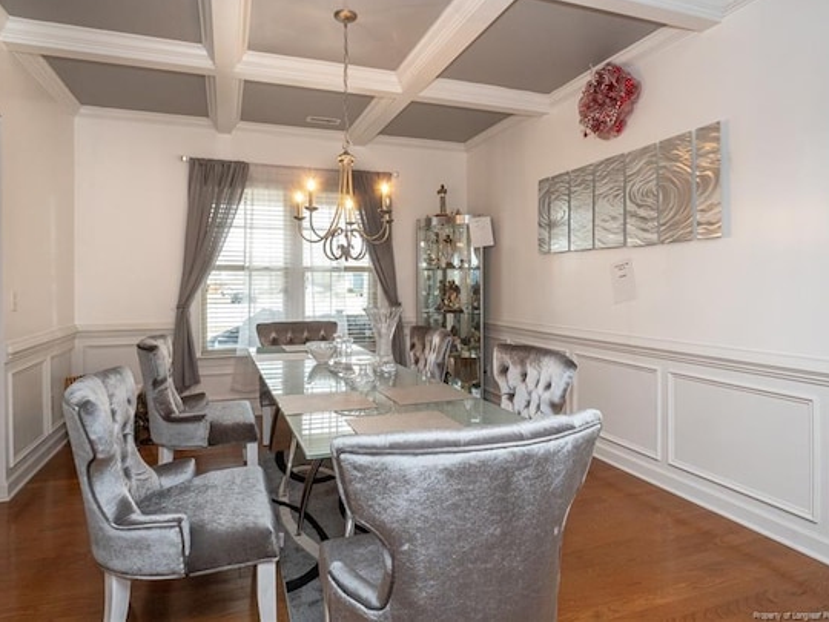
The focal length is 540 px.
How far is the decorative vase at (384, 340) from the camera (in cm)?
296.7
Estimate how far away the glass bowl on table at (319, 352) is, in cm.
331.1
